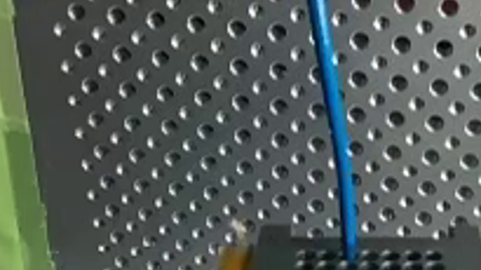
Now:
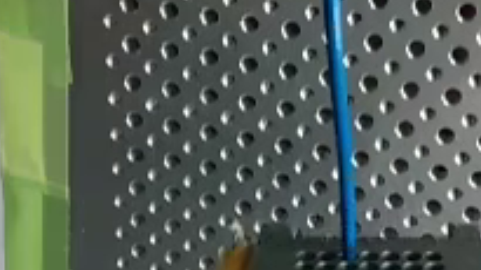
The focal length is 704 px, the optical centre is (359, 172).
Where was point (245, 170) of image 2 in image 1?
[202, 93]
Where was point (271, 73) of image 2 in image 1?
out of view
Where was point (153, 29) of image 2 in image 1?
out of view
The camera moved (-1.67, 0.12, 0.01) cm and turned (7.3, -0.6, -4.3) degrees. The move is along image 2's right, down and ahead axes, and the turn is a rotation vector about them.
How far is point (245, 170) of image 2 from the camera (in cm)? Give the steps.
Same point in image 1: (202, 93)
Lens distortion: small
With the camera's turn undone = (202, 93) rotated by (-7.3, 0.6, 4.3) degrees = (214, 172)
Disparity in x = 214 - 245 = -31 px
Pixels from centre = 214 - 359 = -145 px
Depth = (focal length · move right - pixels from centre · move ahead) / disparity = (704 · (-1.67) - (-145) · 0.01) / (-31) = (-1175.68 - (-1.45)) / (-31) = -1174.23 / (-31) = 37.9 cm
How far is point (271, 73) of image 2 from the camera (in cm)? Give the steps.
Same point in image 1: out of view, so can't triangulate
Estimated depth ≈ 34.5 cm
